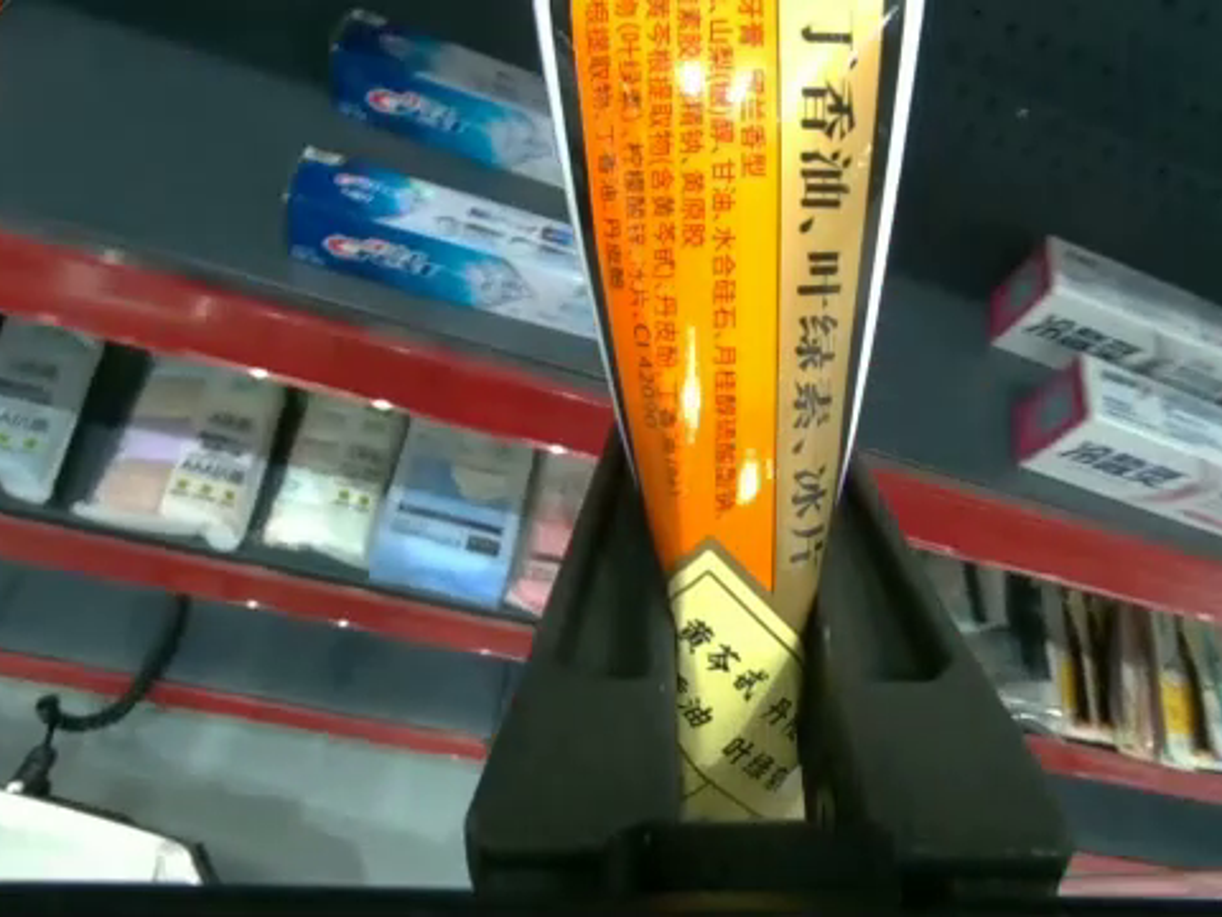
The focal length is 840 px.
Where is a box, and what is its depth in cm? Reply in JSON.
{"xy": [1121, 434], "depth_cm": 43.6}
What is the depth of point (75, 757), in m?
1.02
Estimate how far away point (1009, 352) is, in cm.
52.0
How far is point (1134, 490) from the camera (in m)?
0.47
